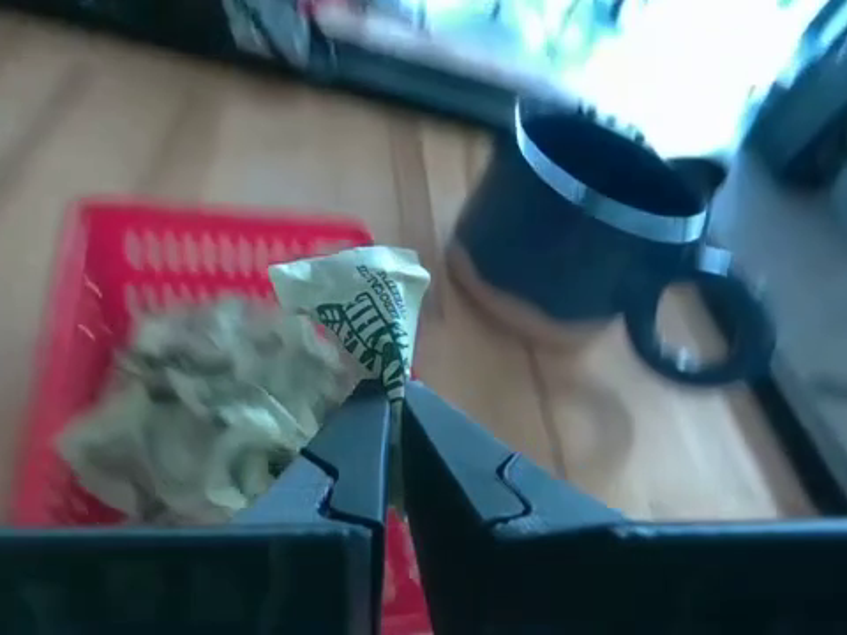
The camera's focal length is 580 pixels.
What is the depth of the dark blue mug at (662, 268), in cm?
25.5
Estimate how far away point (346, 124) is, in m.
0.401
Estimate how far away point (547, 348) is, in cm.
30.3
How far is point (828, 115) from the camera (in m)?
2.480
